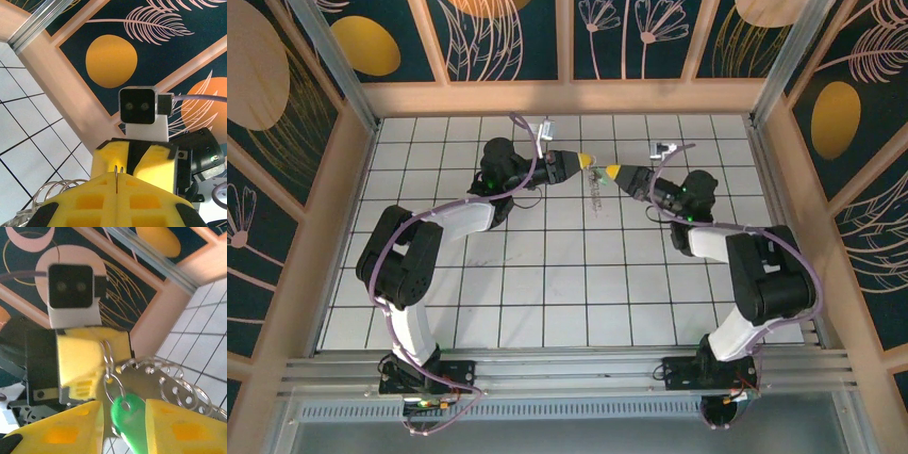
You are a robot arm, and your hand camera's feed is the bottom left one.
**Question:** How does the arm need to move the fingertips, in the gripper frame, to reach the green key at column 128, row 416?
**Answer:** 0.002 m right, 0.020 m down and 0.015 m forward in the gripper frame.

